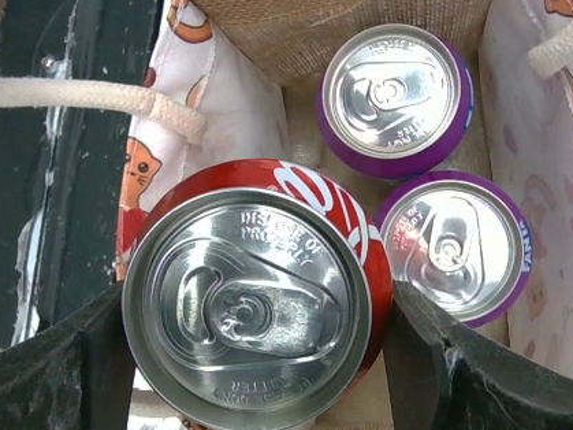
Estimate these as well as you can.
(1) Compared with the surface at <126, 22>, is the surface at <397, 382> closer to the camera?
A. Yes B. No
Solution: A. Yes
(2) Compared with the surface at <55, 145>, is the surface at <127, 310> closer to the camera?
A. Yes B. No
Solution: A. Yes
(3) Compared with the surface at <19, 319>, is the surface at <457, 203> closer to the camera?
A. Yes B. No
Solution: A. Yes
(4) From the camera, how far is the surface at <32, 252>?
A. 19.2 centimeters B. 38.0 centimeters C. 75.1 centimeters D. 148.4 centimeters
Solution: B. 38.0 centimeters
